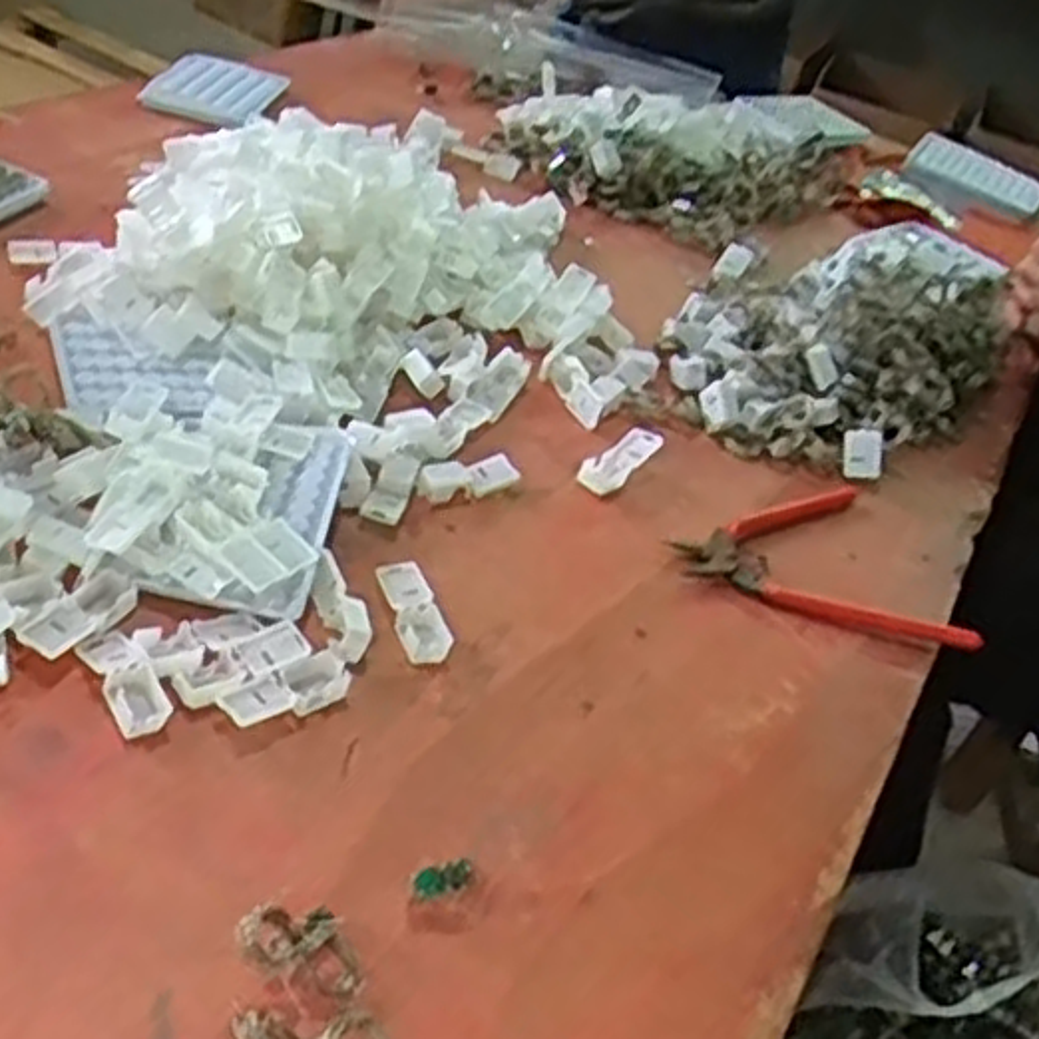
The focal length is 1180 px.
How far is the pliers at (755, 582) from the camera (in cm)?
60.4
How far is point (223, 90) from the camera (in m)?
0.966
